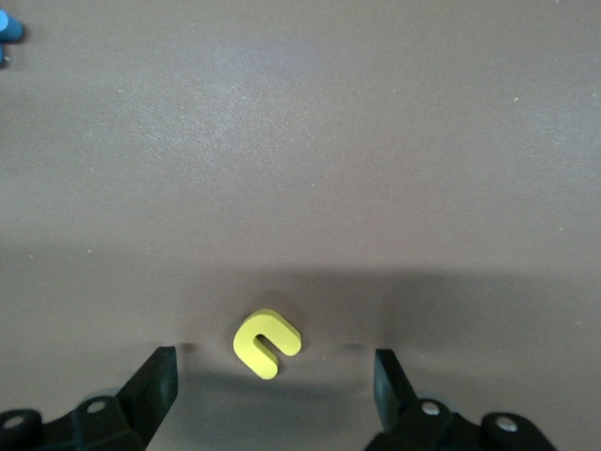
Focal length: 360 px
**How far is the spot at (319, 332) from where the picture was taken? Say it as you would aloud.**
One hundred fifty-seven millimetres.

**Looking at this photo, what's the depth of the spot at (397, 355)? Say it as you would aloud.**
One hundred fifty-seven millimetres.

**Distance of the spot at (238, 325) from the lens? Say it as you would aloud.**
One hundred fifty-eight millimetres.

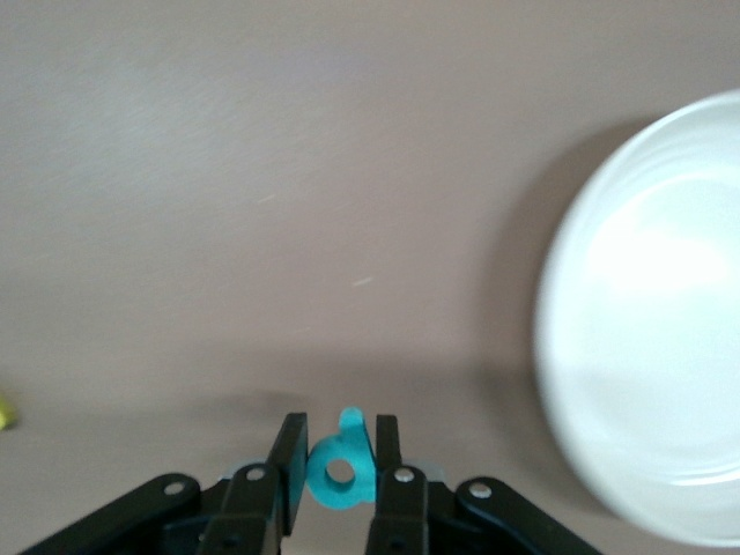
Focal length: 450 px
**How far is the spot at (326, 442) from where the picture was taken? Say it as you would aloud.**
One hundred forty-five millimetres.

**Looking at this photo, what's the depth of the spot at (176, 44)? Say it as you would aloud.**
One hundred eighty-four millimetres.

**Distance of the spot at (322, 199) from the lens? Say it as you would aloud.**
One hundred ninety-four millimetres.

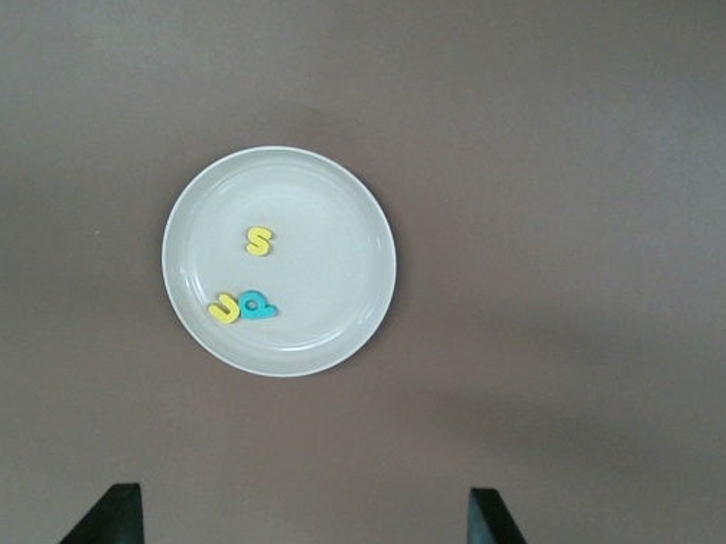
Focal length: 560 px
**How far is the spot at (479, 448) from where the picture was taken? Say it as you would aloud.**
Five hundred twenty-five millimetres.

**Looking at this photo, what's the depth of the spot at (514, 440)? Say it as you would aloud.**
Five hundred twenty-three millimetres.

**Distance of the spot at (517, 485) from the lens? Say it as you would aloud.**
Five hundred thirty-one millimetres.

